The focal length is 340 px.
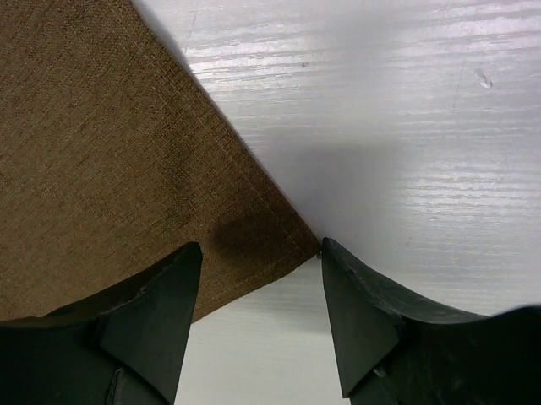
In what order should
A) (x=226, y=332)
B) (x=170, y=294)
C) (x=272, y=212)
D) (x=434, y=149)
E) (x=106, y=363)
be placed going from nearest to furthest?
(x=106, y=363) → (x=170, y=294) → (x=434, y=149) → (x=272, y=212) → (x=226, y=332)

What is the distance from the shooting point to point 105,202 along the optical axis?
6.42 inches

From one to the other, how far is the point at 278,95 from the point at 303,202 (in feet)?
0.148

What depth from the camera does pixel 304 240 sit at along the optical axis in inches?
5.89

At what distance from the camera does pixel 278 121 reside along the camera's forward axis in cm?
13.2

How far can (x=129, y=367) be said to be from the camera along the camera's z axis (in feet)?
0.246

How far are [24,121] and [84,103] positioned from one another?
1.42 inches

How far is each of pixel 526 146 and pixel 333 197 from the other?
0.070 metres

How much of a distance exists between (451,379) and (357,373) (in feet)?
0.148

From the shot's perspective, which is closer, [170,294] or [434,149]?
[170,294]

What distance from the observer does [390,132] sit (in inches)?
4.90

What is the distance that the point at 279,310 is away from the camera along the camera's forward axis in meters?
0.169

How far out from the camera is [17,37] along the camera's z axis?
0.139m

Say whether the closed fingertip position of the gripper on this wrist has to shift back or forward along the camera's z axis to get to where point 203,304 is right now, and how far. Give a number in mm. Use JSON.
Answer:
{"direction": "forward", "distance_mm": 28}

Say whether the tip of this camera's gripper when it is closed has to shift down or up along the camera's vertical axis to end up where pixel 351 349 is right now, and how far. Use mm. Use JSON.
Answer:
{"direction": "down", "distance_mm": 22}

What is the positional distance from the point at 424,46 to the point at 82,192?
16.1 cm

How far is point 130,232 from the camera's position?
0.548ft

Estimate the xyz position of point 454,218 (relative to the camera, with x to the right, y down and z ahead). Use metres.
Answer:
(0.072, 0.006, 0.132)

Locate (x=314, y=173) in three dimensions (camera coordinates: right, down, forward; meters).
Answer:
(0.017, -0.013, 0.137)

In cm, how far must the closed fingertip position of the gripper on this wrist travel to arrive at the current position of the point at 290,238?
1.4

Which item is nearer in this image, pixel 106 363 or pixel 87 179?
pixel 106 363

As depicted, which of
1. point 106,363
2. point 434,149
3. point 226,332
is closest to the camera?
point 106,363

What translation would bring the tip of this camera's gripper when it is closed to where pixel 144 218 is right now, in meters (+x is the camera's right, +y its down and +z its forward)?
(-0.056, -0.013, 0.012)

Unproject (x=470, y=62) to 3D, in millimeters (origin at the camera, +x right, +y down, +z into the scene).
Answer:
(66, -48, 110)

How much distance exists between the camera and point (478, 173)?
0.123m

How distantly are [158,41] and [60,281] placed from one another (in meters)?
0.149

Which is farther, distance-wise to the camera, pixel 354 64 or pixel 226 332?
pixel 226 332
